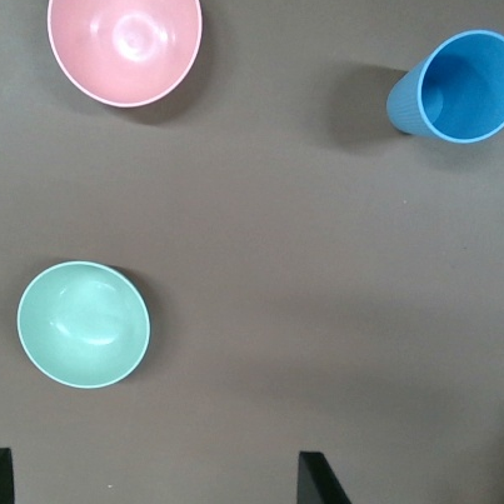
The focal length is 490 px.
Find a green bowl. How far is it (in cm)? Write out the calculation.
Pixel: (81, 315)
Edge pixels: (18, 325), (149, 325)
Apparent size = 149 - 18 = 131 px
Real size ~ 13.4 cm
Distance = focal length * real size / apparent size = 490 * 13.4 / 131 = 50.1 cm
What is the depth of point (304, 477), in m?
0.14
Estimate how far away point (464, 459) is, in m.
0.57
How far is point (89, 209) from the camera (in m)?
0.52
